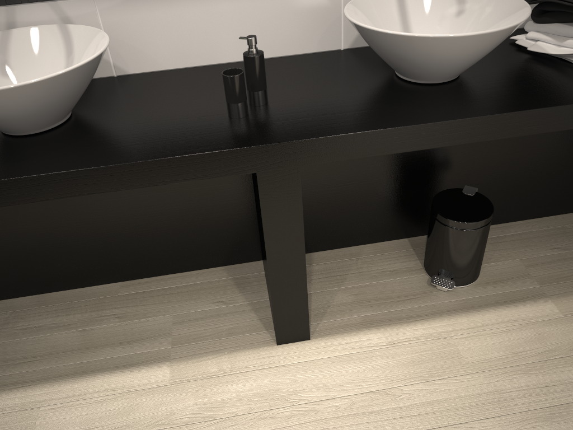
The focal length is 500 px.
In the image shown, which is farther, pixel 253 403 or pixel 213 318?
pixel 213 318

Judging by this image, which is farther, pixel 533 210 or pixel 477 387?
pixel 533 210

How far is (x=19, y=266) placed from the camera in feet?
6.67

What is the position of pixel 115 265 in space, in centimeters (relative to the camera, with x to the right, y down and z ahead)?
(-72, 28, 210)

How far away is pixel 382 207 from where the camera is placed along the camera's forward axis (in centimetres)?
215

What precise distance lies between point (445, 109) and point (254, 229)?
977 millimetres

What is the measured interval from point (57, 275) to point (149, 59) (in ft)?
3.26

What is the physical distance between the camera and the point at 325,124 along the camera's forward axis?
1415 mm

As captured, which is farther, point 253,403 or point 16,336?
point 16,336

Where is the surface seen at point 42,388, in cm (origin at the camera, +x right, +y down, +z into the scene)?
(-86, 67, 175)

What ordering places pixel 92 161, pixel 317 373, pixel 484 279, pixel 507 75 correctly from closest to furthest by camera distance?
1. pixel 92 161
2. pixel 507 75
3. pixel 317 373
4. pixel 484 279

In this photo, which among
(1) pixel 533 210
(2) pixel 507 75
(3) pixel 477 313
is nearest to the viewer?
(2) pixel 507 75

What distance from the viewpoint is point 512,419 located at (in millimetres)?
1551

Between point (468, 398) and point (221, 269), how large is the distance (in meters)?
1.10

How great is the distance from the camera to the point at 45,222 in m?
1.93

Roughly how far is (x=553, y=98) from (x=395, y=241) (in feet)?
3.23

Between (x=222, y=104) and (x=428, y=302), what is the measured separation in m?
1.11

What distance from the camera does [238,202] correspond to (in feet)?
6.61

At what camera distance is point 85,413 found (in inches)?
65.4

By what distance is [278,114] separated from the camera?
1487 millimetres

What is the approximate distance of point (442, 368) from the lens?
171 cm

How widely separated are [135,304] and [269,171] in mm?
1011

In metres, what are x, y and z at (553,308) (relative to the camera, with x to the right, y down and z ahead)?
(1.02, 0.42, 1.89)
